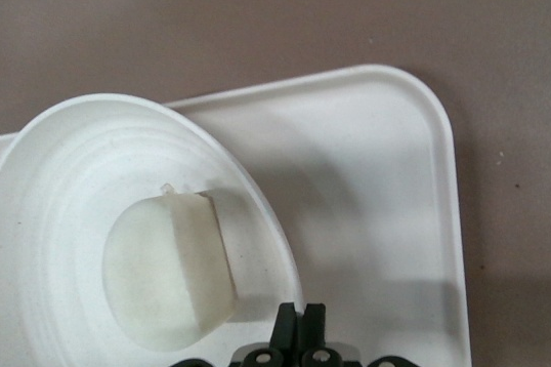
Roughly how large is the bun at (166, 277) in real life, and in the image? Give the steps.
Physical size ~ 6.4 cm
Edges: (146, 199), (185, 348)
Size in the image = sqrt((185 - 146)**2 + (348 - 199)**2) = 154 px
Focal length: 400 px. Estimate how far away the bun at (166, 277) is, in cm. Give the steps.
Distance from the camera = focal length * physical size / size in the image = 400 * 6.4 / 154 = 16.6 cm
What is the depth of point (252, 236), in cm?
18.2
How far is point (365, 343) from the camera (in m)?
0.178
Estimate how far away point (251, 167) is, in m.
0.192
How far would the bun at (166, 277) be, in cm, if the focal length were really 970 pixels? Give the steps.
Distance from the camera = focal length * physical size / size in the image = 970 * 6.4 / 154 = 40.3 cm
